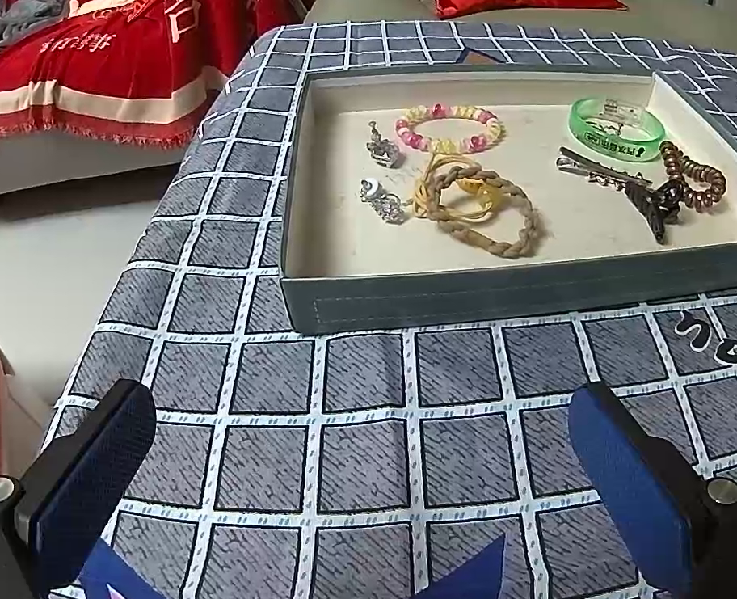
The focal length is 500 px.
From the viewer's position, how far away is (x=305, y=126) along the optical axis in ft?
1.009

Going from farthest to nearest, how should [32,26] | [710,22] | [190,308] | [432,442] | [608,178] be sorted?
[32,26]
[710,22]
[608,178]
[190,308]
[432,442]

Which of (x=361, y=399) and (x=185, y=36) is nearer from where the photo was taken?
(x=361, y=399)

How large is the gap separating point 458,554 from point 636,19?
3.336 feet

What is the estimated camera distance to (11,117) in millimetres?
860

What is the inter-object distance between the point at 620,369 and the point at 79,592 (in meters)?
0.237

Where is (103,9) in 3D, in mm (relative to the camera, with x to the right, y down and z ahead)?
(-748, -790, 1077)

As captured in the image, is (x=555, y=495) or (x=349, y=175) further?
(x=349, y=175)

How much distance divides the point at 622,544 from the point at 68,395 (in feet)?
0.768

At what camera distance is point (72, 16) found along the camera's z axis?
1091 mm

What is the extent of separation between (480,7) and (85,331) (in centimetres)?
105.3

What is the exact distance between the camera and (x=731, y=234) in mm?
245

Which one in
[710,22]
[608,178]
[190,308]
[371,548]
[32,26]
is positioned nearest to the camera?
[371,548]

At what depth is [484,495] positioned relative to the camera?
0.167 meters

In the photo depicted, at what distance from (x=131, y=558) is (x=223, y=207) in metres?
0.203

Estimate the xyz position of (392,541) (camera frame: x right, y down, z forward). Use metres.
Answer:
(0.008, 0.084, 0.159)

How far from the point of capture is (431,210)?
0.844ft

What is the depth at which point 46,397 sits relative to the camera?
0.847m

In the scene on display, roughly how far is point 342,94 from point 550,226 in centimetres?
18.6

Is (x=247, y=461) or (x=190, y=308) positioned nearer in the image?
(x=247, y=461)

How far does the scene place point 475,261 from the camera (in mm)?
242

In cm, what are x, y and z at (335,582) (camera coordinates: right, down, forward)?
(-1.1, 9.7, 15.0)

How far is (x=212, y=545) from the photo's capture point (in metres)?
0.161
